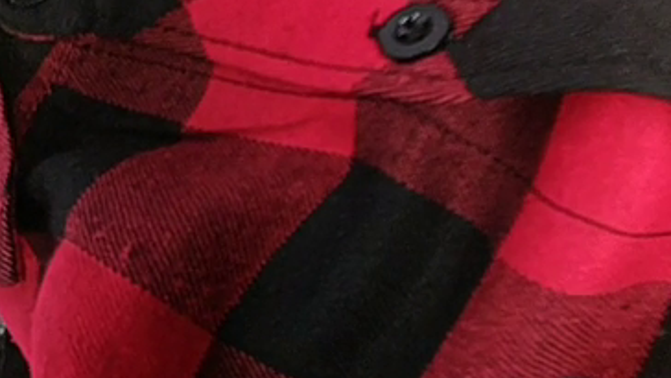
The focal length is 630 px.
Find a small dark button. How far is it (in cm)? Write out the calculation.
Pixel: (417, 30)
Edge pixels: (380, 45), (448, 20)
Span in pixels = √((448 − 380)² + (45 − 20)²) = 72 px
Real span ≈ 1.2 cm
Distance = focal length × real span / span in pixels = 630 × 1.2 / 72 = 10.5 cm
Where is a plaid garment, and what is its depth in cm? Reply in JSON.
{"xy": [253, 233], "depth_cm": 10.4}
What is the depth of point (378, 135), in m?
0.102
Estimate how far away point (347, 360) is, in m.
0.104
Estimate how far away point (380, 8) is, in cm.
10.2
